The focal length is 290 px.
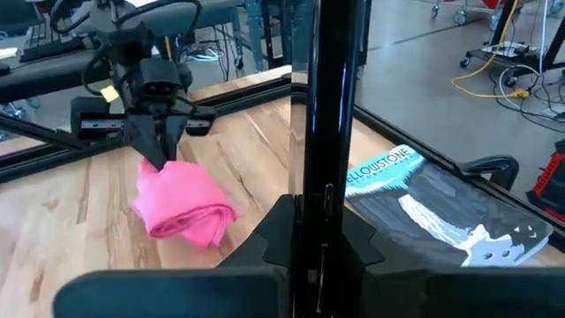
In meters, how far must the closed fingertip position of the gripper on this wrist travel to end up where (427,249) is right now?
0.28

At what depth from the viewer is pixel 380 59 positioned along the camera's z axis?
3336 mm

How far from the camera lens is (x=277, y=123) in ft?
1.97

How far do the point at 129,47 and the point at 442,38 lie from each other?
14.031ft

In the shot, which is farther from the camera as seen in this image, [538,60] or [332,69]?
[538,60]

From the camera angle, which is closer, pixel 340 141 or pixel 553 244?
pixel 340 141

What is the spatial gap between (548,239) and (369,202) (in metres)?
0.20

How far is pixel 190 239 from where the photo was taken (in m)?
0.37

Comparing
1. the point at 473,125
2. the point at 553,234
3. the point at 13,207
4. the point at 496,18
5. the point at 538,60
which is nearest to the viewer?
the point at 553,234

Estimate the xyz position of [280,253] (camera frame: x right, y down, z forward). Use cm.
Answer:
(0.0, 2.1, 6.3)

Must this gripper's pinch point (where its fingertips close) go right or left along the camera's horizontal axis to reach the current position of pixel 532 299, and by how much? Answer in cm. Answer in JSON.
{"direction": "right", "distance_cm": 2.1}

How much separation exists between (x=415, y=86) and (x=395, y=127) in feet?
8.39

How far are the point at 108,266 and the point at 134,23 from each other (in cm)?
31.7

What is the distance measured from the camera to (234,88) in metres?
0.73

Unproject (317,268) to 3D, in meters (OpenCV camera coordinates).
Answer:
(0.010, 0.029, 0.077)

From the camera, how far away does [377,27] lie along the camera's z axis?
400.7 centimetres

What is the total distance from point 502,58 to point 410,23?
1593 mm

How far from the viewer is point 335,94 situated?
6.8cm

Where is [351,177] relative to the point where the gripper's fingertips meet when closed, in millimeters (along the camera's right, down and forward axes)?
(99, 11, 333)

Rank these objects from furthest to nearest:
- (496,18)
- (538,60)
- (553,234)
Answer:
1. (496,18)
2. (538,60)
3. (553,234)

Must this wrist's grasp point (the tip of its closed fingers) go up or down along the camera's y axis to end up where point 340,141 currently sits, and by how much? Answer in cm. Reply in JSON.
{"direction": "up", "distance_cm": 2.3}

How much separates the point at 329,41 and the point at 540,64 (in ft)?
11.51

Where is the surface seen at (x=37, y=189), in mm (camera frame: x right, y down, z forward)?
(-419, 53, 491)

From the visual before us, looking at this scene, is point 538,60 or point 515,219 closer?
point 515,219

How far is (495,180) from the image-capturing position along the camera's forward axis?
1.333 ft

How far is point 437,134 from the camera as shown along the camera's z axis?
6.883 feet

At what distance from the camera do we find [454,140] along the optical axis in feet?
6.67
